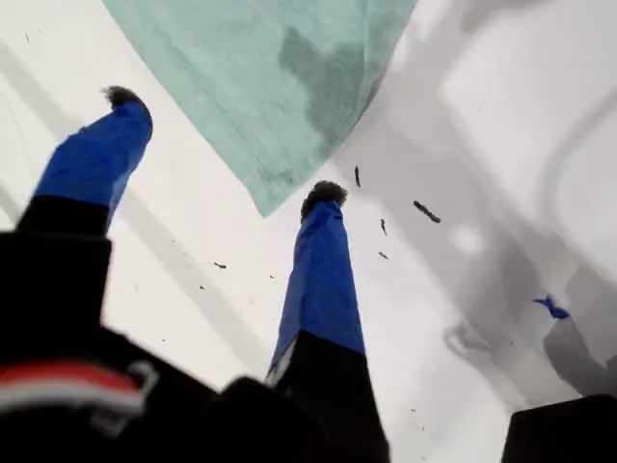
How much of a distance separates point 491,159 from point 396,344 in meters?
0.121

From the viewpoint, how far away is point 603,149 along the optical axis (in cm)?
18.4

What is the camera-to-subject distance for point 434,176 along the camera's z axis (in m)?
0.224

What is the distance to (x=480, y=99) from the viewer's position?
0.655 feet

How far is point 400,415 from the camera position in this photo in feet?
0.953

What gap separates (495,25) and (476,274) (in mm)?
111

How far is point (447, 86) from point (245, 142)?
0.123 metres

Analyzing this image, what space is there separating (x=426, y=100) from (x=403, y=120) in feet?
0.047

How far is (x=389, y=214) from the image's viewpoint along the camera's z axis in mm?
245

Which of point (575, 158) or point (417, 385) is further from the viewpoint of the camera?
point (417, 385)

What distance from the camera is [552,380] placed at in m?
0.234

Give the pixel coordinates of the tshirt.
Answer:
[271, 78]

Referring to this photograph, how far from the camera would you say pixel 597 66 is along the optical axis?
0.573ft

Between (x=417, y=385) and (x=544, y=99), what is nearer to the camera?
(x=544, y=99)

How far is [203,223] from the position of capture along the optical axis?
0.326m

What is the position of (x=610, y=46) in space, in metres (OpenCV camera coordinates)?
(0.109, -0.066, 0.171)

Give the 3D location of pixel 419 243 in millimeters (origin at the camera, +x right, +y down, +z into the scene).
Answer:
(58, 6, 242)
